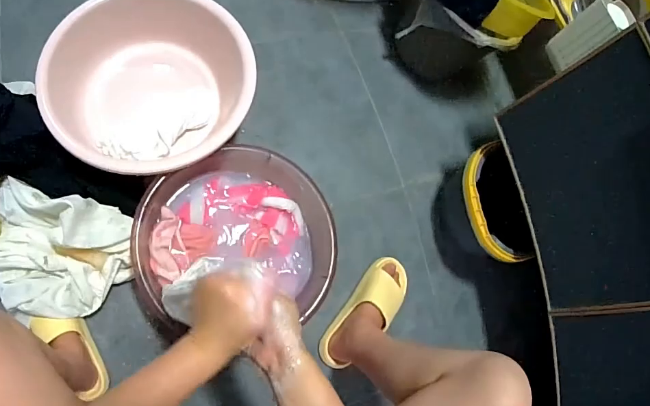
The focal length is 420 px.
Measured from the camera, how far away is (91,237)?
2.039 ft

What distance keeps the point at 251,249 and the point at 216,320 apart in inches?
14.37

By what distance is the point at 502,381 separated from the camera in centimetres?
39.3

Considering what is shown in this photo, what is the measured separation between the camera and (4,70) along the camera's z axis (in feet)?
2.210

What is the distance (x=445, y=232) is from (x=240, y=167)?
0.488m

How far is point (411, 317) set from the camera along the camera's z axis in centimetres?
94.8

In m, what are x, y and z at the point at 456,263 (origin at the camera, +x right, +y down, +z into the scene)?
(0.308, 0.133, 0.936)

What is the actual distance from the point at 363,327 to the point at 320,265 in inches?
5.50

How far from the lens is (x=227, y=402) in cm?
74.5

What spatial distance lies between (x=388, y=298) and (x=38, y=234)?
667mm

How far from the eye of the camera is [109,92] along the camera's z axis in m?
0.688

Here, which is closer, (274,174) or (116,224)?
(116,224)

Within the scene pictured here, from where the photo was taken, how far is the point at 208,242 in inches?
28.17

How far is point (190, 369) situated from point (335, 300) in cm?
50.8

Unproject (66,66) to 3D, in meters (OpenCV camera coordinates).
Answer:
(-0.454, -0.257, 0.630)

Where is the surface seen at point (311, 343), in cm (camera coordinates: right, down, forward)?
(-1.8, 27.1, 78.9)

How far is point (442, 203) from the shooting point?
955mm

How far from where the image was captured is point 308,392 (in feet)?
1.302

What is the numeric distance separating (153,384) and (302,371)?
149 mm
